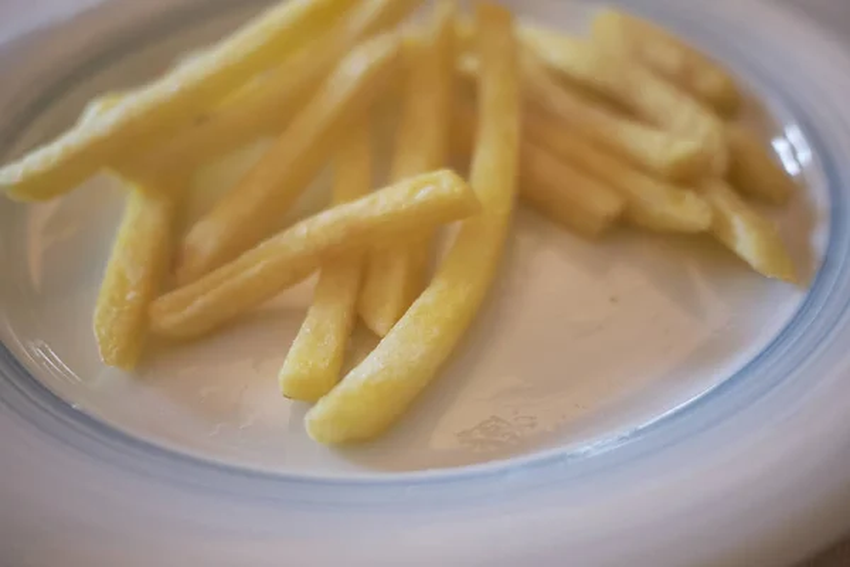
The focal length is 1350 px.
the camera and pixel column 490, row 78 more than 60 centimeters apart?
no
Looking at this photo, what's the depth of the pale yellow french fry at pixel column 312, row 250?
25.7 centimeters
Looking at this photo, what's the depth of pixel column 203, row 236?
26.9 centimeters
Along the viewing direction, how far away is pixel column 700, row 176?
27.8 centimeters
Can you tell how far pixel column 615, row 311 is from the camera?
27.2 centimeters
